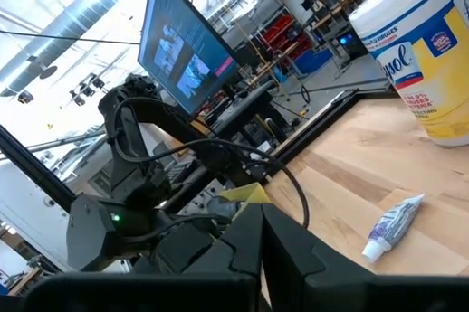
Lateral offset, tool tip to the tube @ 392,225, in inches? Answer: right by 6.6in
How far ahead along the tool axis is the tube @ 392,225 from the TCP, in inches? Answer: approx. 7.3in
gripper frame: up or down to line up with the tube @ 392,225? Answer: down
